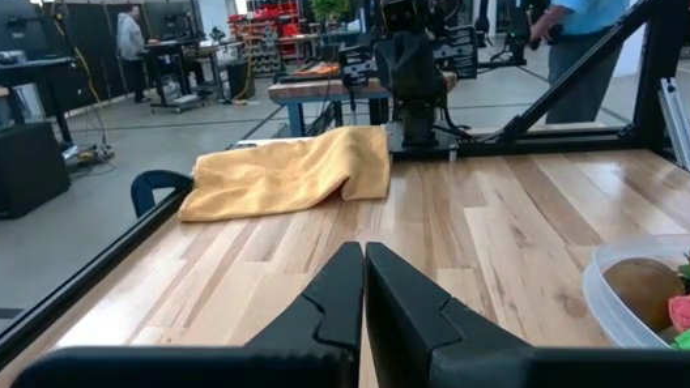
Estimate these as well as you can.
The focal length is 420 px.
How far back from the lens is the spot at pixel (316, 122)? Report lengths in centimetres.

192.8 centimetres, roughly.

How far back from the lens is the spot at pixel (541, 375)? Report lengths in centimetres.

3.7 centimetres, roughly.

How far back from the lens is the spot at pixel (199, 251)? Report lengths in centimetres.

48.9 centimetres, roughly.

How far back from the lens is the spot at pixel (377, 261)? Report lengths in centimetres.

9.3 centimetres, roughly.

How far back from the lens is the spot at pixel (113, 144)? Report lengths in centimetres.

422.9 centimetres, roughly.

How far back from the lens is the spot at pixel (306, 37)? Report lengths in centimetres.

440.3 centimetres, roughly.

